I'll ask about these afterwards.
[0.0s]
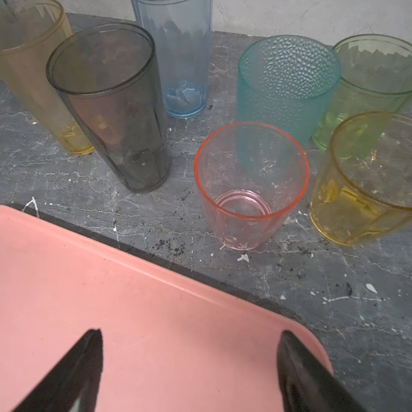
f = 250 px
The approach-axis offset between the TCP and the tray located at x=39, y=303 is 11 cm.
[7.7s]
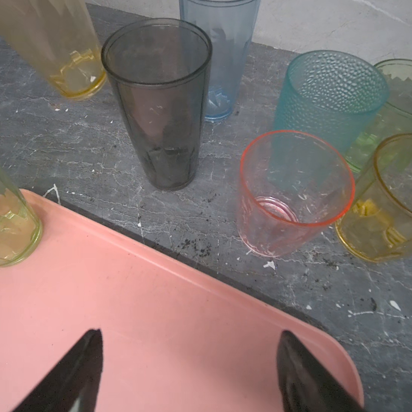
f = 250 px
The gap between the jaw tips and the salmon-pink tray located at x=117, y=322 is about 15 cm.
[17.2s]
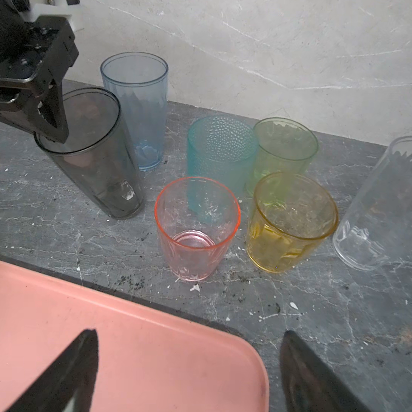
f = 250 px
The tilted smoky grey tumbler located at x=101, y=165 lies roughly 18 cm from the fingertips.
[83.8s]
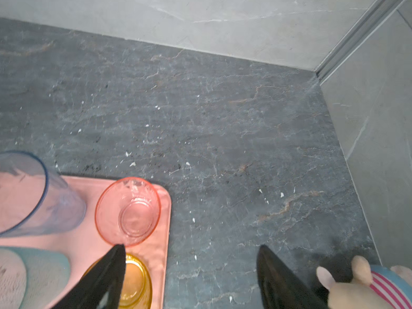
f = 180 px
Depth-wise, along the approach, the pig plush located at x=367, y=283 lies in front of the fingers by 9 cm.
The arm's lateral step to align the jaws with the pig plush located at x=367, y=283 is 28 cm right.
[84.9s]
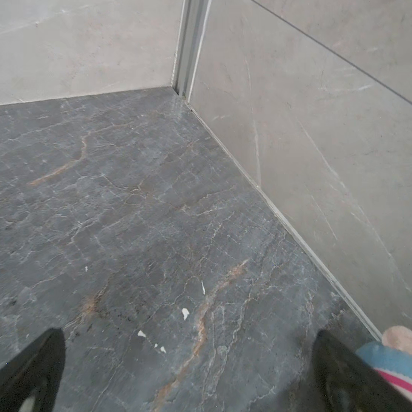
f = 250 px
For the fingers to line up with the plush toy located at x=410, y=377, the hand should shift 18 cm right.
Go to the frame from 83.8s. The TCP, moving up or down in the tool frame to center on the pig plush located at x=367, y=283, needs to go 21 cm down.
